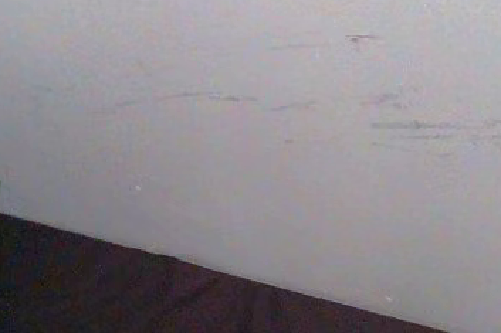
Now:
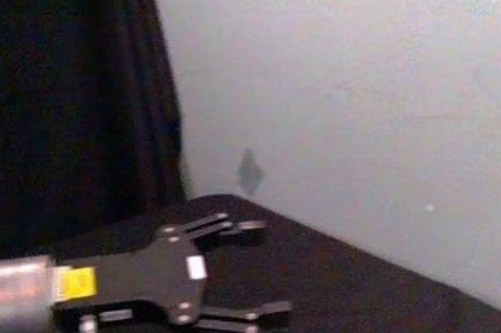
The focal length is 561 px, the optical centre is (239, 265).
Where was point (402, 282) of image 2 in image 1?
[127, 261]
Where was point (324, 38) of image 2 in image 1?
[16, 42]
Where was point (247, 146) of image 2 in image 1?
out of view
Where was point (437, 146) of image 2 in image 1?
[128, 131]
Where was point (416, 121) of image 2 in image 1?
[107, 110]
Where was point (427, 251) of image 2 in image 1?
[146, 229]
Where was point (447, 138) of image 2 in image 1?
[133, 122]
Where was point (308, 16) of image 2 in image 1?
out of view
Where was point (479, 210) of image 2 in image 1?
[172, 183]
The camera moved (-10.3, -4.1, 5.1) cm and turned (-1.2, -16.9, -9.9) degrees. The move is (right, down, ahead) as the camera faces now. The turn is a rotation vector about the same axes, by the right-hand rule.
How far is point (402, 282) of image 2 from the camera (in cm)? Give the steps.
In image 1: (127, 261)
Lens distortion: small
Corrected for the turn = (127, 261) rotated by (1.2, 16.9, 9.9) degrees = (297, 245)
Disparity in x = 297 − 402 = -105 px
Pixels from centre = 297 − 239 = 58 px
Depth = (focal length × move right − pixels from centre × move ahead) ÷ disparity = (561 × (-10.3) − 58 × 5.1) ÷ (-105) = (-5778.3 − 295.8) ÷ (-105) = -6074.1 ÷ (-105) = 57.8 cm
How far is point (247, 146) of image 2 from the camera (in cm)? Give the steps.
In image 1: out of view, so can't triangulate
Estimated depth ≈ 80.6 cm
